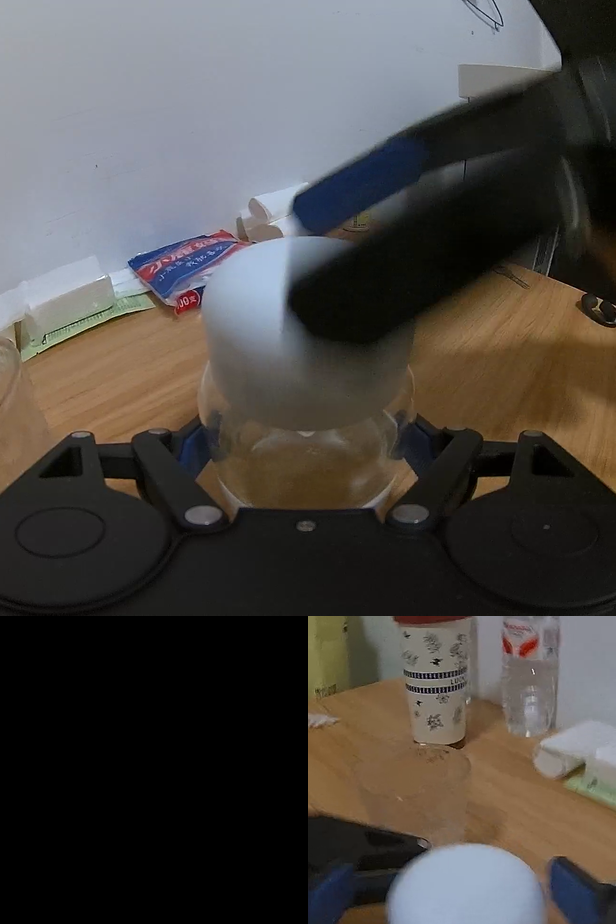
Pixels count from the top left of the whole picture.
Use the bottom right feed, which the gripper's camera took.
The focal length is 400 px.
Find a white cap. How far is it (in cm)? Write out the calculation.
Pixel: (465, 905)
Endpoints: (386, 913), (546, 907)
Size in pixels = √((546 - 386)² + (913 - 907)²) = 160 px
True size ≈ 5.5 cm
Distance from the camera = focal length × true size / size in pixels = 400 × 5.5 / 160 = 13.8 cm
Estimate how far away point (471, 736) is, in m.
0.530
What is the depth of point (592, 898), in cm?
9.9
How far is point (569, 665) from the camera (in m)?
0.483
